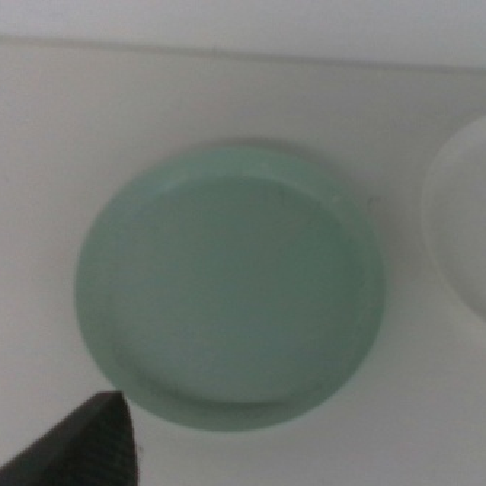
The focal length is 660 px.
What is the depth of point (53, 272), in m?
0.419
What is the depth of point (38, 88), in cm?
48.1
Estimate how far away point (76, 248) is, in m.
0.428
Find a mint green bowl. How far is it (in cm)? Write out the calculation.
Position in the image: (229, 284)
Endpoints: (74, 288), (383, 288)
Size in the image = 383 - 74 = 309 px
True size ~ 19.2 cm
Distance = focal length * true size / size in the image = 660 * 19.2 / 309 = 41.0 cm
